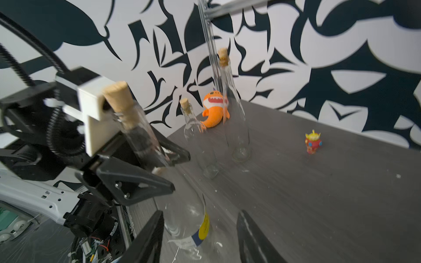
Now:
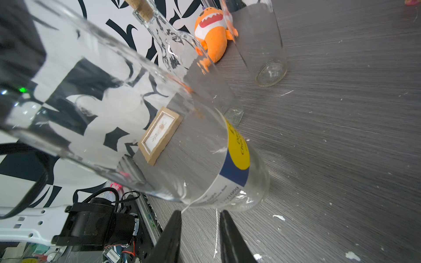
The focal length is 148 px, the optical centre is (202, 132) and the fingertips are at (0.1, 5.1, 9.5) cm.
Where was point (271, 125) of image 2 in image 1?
[231, 186]
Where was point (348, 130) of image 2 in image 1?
[267, 206]
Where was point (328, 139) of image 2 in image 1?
[257, 208]
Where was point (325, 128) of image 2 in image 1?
[257, 201]
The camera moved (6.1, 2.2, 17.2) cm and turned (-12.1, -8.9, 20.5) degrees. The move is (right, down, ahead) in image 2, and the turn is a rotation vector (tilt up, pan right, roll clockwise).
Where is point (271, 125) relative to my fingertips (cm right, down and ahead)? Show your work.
Match in image 1: (231, 186)
Lens distortion: small, but non-square pixels can throw off triangulation
Depth ≈ 28.1 cm
Right of the camera = (x − centre x) × depth / focal length = (271 − 202) × 28.1 / 148 = 13.1 cm
Down from the camera = (y − centre y) × depth / focal length = (125 − 132) × 28.1 / 148 = -1.3 cm
From the fingertips = (right, down, depth) − fingertips = (13.1, -1.3, 28.1) − (0.1, 5.1, 9.5) = (13.0, -6.4, 18.6) cm
Between the fingers? no
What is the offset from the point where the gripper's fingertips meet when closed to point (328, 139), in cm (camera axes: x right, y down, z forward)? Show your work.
Match in image 1: (257, 208)
Lens distortion: small, but non-square pixels can throw off triangulation
Depth ≈ 21.7 cm
Right of the camera = (x − centre x) × depth / focal length = (328 − 202) × 21.7 / 148 = 18.5 cm
Down from the camera = (y − centre y) × depth / focal length = (139 − 132) × 21.7 / 148 = 1.0 cm
From the fingertips = (right, down, depth) − fingertips = (18.5, 1.0, 21.7) − (0.1, 5.1, 9.5) = (18.4, -4.1, 12.2) cm
Between the fingers? no
